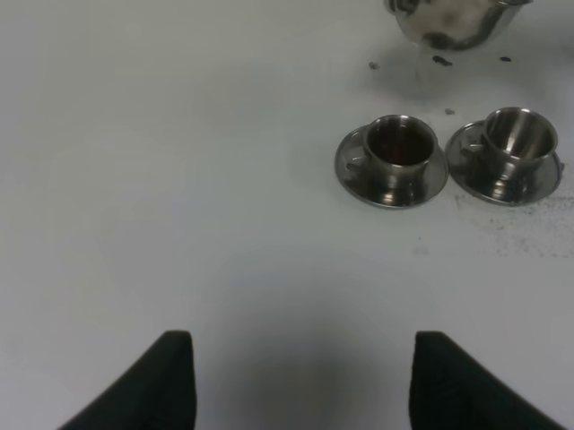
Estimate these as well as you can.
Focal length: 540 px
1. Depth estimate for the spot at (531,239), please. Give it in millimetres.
The spot at (531,239) is at a depth of 429 mm.
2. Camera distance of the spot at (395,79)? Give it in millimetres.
The spot at (395,79) sits 535 mm from the camera.
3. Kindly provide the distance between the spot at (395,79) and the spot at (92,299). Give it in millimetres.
distance from the spot at (395,79) to the spot at (92,299) is roughly 344 mm
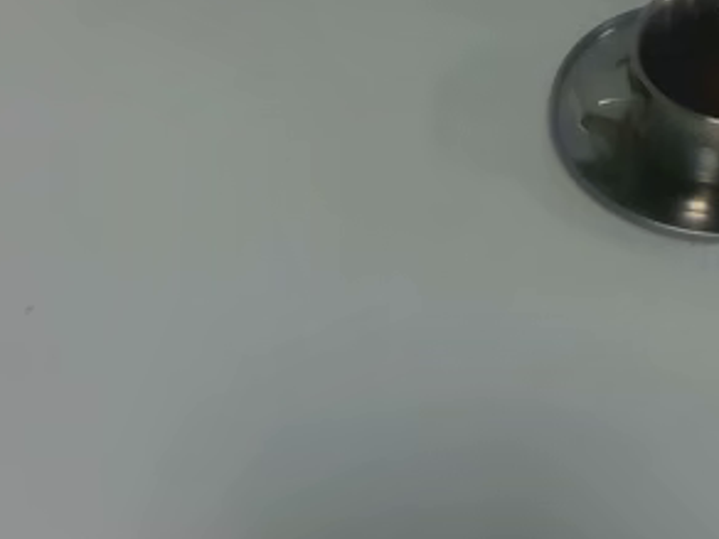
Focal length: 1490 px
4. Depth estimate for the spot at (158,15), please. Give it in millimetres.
The spot at (158,15) is at a depth of 494 mm.
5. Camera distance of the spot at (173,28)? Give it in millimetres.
The spot at (173,28) sits 490 mm from the camera.
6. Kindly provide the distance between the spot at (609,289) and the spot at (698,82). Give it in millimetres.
distance from the spot at (609,289) to the spot at (698,82) is roughly 70 mm
